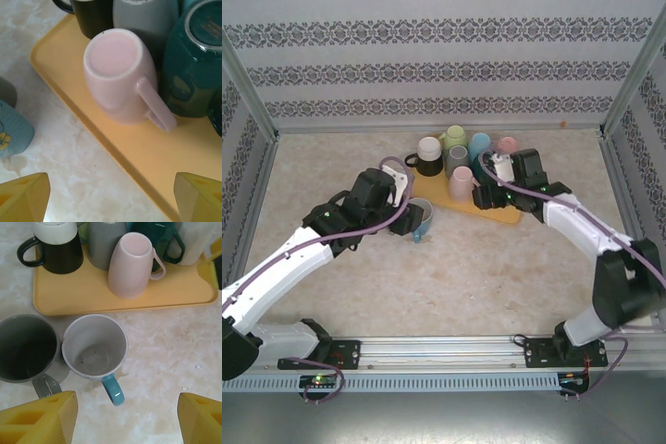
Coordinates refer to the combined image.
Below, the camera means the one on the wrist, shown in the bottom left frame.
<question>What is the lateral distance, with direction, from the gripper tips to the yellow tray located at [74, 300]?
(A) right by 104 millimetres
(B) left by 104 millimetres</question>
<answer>(B)</answer>
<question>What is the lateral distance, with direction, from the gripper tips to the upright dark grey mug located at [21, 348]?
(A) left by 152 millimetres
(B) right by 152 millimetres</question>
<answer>(A)</answer>
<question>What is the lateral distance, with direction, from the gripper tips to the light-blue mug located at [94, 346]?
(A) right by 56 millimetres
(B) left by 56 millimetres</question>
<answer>(B)</answer>
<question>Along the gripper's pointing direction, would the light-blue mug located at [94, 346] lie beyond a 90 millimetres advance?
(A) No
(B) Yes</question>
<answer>(B)</answer>
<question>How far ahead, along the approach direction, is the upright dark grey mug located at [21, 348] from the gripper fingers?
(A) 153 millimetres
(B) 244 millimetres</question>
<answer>(A)</answer>
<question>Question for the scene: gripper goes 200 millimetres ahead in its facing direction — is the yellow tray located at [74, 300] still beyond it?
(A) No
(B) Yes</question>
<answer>(B)</answer>
